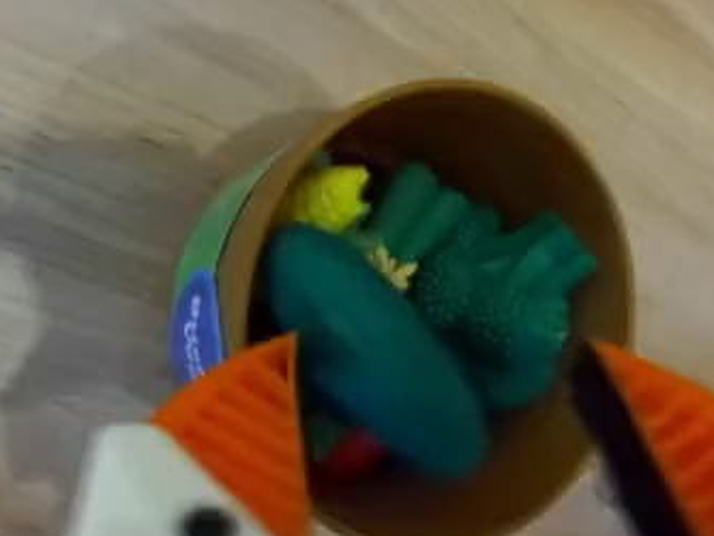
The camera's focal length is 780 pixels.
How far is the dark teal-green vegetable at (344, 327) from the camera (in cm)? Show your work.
Actual size ≈ 8.5 cm
Edges: (273, 245), (468, 471)
Size in pixels = √((468 - 273)² + (471 - 245)²) = 298 px
Depth = focal length · actual size / size in pixels = 780 · 8.5 / 298 = 22.2 cm
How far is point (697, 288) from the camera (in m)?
0.405
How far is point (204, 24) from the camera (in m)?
0.288
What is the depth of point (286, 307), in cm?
21.7
